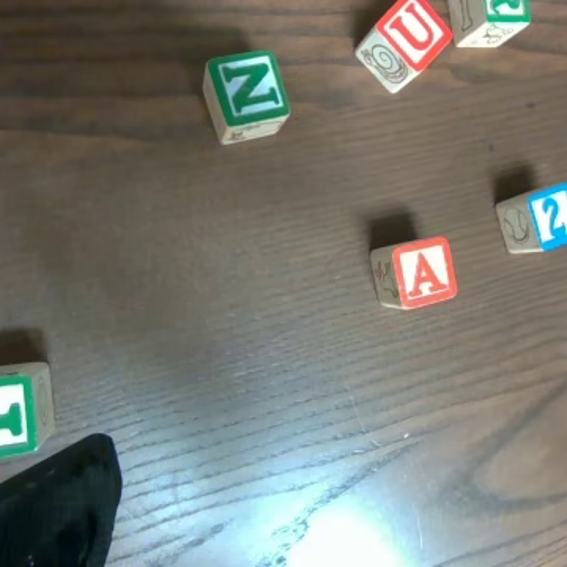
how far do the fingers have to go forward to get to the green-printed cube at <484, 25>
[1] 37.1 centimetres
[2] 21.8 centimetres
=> 2
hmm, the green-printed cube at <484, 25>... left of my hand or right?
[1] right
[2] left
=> 1
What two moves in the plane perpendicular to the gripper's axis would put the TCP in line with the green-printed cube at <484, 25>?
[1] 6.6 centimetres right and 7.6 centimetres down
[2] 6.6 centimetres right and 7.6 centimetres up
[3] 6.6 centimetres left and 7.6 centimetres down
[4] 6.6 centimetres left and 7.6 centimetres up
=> 2
